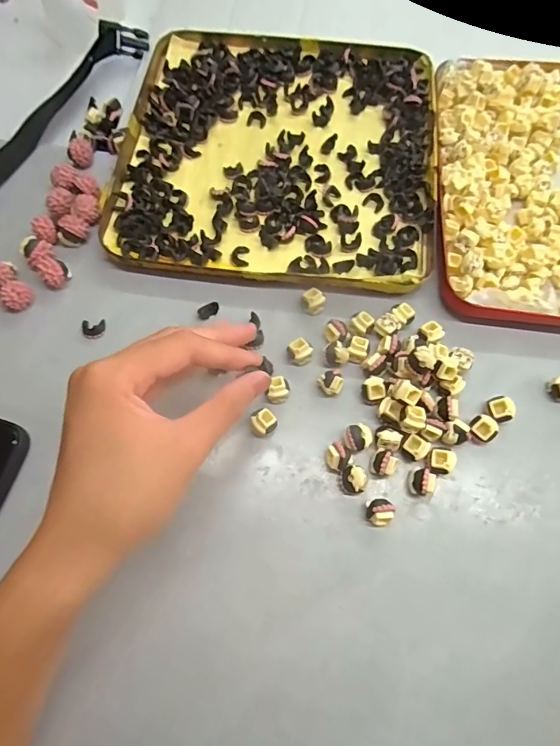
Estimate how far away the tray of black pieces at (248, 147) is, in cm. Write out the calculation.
Opposite edges: (113, 169), (437, 169)
Actual size ≈ 26.0 cm
Apparent size = 437 - 113 = 324 px
Focal length ≈ 440 px
Depth = focal length * actual size / apparent size = 440 * 26.0 / 324 = 35.3 cm
